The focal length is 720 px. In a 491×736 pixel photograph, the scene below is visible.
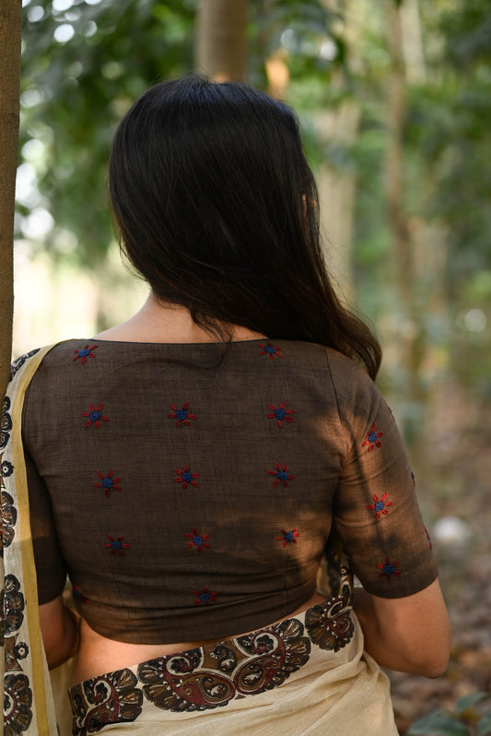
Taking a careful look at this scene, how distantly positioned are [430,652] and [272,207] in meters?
0.87

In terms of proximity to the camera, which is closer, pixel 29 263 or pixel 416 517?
pixel 416 517

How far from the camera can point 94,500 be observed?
1.19 metres

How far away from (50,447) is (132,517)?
0.59 feet

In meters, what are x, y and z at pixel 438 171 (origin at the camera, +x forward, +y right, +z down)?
(8.33, 2.23, -2.27)

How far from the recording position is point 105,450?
3.89ft

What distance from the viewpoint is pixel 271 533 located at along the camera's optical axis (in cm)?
123

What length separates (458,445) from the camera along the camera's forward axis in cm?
1155

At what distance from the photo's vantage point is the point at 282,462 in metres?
1.21

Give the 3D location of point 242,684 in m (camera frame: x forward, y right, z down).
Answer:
(1.23, 0.00, 0.54)

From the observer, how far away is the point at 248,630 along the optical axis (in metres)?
1.25

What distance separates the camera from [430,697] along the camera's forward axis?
329cm

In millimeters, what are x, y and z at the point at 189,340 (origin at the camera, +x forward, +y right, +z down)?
(1224, -95, -46)

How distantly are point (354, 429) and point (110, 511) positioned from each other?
0.43 metres

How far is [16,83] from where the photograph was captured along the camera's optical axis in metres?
1.23

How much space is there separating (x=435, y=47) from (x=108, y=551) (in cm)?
1181

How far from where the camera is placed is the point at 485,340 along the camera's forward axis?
1609 centimetres

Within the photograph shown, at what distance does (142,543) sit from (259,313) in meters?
0.44

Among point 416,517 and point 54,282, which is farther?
point 54,282

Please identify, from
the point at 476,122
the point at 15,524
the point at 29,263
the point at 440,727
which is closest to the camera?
the point at 15,524

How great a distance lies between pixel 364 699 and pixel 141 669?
41 cm

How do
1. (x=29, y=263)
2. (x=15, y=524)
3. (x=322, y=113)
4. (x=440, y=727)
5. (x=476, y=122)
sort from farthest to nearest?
(x=322, y=113) → (x=476, y=122) → (x=29, y=263) → (x=440, y=727) → (x=15, y=524)
